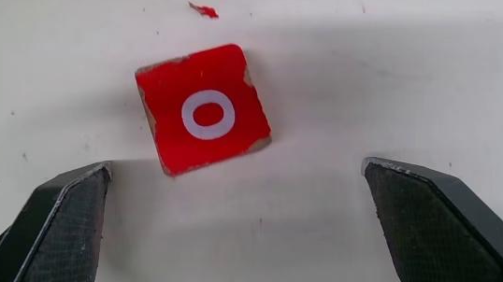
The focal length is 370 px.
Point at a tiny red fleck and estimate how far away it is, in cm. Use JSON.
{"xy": [205, 11], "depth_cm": 11.3}
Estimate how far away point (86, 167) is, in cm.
9.5
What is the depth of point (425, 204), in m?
0.07
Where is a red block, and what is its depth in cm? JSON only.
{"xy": [205, 112], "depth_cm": 10.4}
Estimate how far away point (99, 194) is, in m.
0.09
